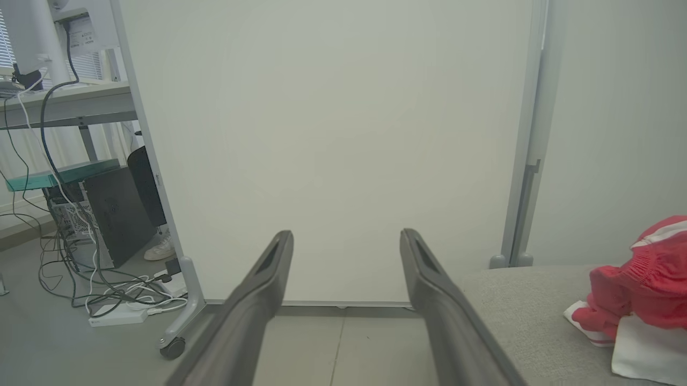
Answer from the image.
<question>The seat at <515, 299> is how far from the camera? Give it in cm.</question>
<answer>37.0 centimetres</answer>
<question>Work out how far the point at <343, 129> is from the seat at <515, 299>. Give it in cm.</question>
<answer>48.2 centimetres</answer>
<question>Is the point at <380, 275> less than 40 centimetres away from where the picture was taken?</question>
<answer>nope</answer>
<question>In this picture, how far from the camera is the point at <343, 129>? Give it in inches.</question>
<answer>25.5 inches</answer>
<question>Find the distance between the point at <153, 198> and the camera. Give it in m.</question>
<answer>1.244 metres</answer>
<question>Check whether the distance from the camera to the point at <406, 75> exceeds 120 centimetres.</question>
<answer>nope</answer>
